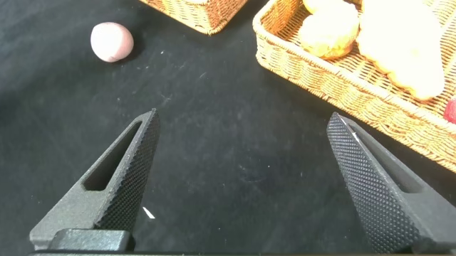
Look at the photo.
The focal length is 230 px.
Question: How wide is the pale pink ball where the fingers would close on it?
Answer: 6.8 cm

